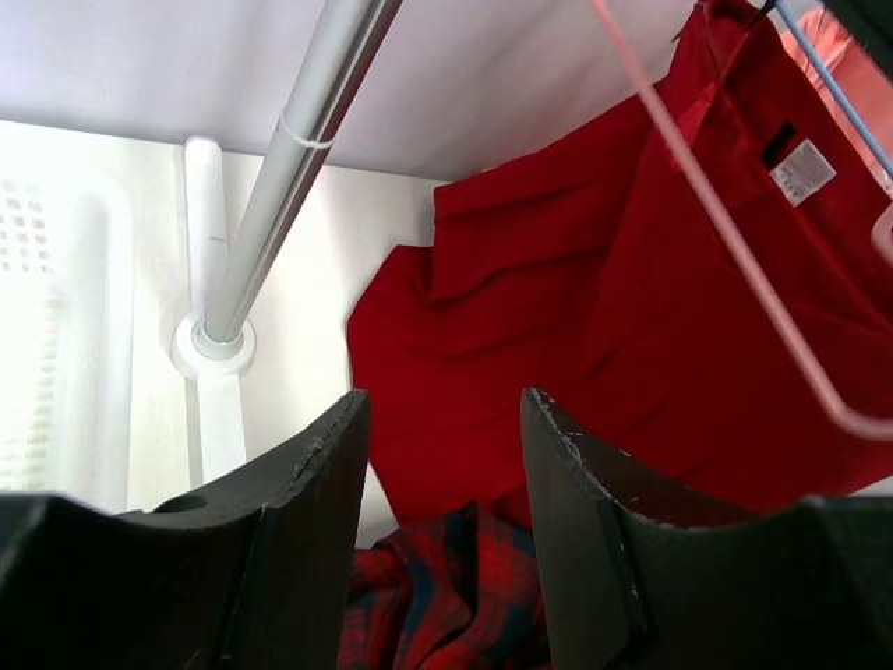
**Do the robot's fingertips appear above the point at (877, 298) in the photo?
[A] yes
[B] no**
[B] no

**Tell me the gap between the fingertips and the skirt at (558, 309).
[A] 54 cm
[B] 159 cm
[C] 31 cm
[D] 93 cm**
[C] 31 cm

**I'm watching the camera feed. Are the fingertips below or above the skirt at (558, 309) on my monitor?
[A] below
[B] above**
[A] below

